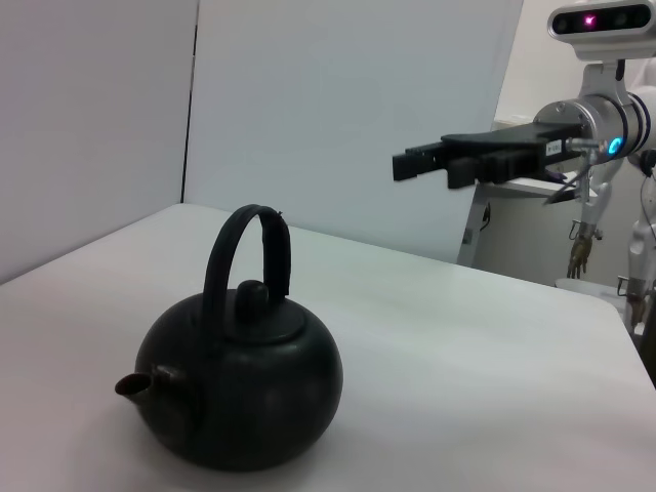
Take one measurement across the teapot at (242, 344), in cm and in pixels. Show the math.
Physical size: about 12.2 cm
Edges: (181, 301), (335, 410)
Size in pixels = sqrt((335 - 181)^2 + (410 - 301)^2) = 189 px
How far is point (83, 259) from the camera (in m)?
0.661
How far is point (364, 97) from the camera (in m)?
0.807
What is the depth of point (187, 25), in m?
0.803
